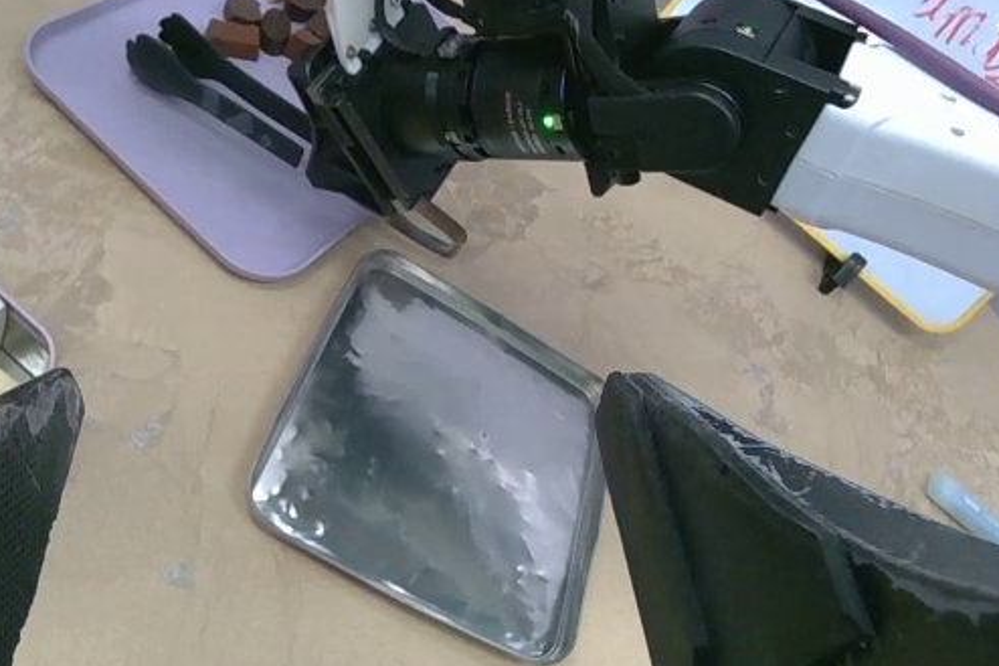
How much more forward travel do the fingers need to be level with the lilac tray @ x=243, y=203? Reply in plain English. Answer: Still 289 mm.
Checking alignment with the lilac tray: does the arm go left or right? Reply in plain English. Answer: I'm going with left.
